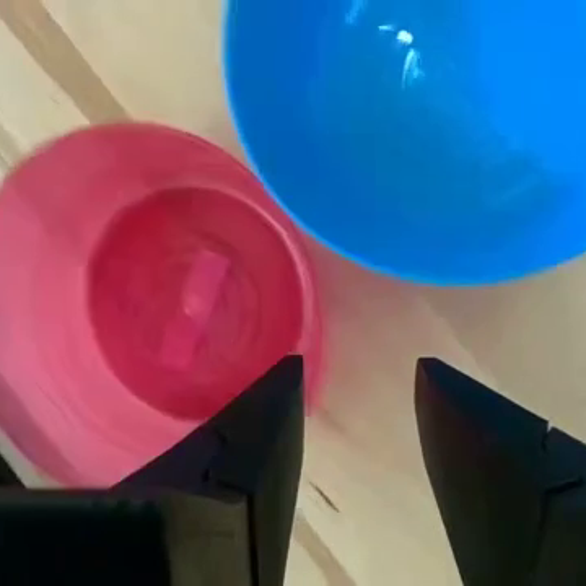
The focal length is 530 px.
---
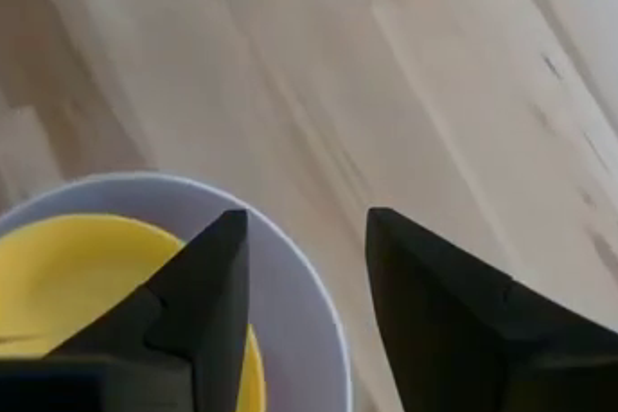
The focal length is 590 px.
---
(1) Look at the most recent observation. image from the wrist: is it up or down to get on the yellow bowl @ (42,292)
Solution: down
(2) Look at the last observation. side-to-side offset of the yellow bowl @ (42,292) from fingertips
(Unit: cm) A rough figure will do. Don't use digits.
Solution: nine centimetres to the left
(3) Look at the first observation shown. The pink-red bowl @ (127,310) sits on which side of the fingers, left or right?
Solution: left
